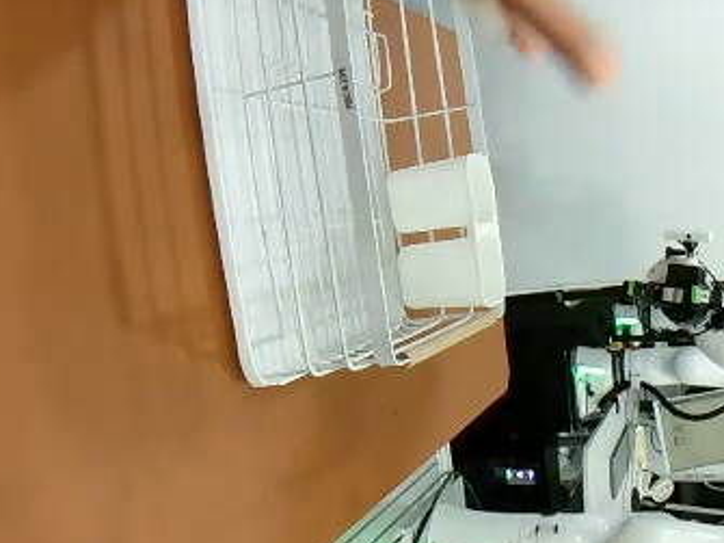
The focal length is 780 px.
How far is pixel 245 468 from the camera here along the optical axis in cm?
62.2

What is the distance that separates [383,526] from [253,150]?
0.58 metres

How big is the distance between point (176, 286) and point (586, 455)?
175.7cm

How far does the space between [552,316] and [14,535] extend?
1888 millimetres

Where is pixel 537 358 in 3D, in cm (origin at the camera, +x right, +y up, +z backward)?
(49.0, -23.8, -215.0)

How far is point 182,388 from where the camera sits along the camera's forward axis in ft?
1.86

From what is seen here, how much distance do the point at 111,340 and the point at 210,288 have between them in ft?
0.39

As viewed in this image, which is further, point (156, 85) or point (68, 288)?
point (156, 85)

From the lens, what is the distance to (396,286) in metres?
0.82

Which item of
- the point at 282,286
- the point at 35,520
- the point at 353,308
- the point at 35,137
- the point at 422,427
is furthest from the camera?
the point at 422,427

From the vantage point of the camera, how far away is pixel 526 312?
2.15 meters

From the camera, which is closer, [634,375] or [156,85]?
[156,85]

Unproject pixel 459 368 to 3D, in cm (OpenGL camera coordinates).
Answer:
(13.5, -13.4, -107.9)

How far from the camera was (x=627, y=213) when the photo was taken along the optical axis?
188.1cm

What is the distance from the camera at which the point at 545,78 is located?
6.309ft

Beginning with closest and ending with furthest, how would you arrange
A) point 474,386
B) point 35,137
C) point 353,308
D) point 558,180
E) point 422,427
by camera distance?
point 35,137, point 353,308, point 422,427, point 474,386, point 558,180

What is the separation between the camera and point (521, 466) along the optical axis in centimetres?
294.0

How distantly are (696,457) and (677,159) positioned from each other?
1.85 m

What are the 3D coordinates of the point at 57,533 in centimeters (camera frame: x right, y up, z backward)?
(-19.1, -15.6, -44.1)

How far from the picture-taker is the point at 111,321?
1.675 ft

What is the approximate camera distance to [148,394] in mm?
534

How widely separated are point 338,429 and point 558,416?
1.51 meters

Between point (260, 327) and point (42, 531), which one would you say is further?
point (260, 327)
